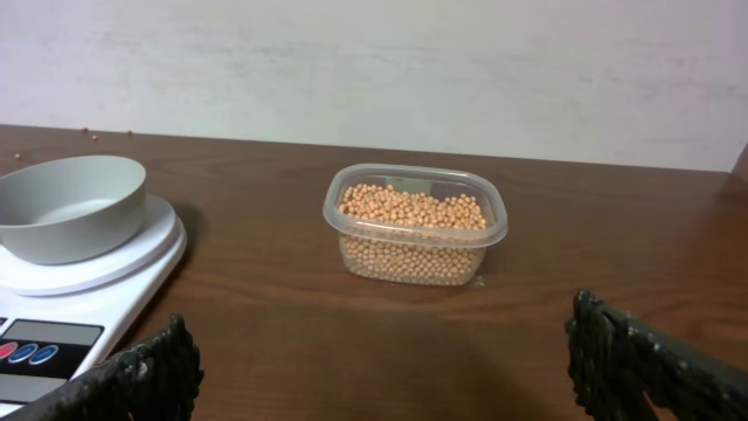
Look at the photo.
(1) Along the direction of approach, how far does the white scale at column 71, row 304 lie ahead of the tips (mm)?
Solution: Approx. 154 mm.
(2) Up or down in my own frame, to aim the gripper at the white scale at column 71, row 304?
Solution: Down.
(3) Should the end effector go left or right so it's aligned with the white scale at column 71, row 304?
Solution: Left.
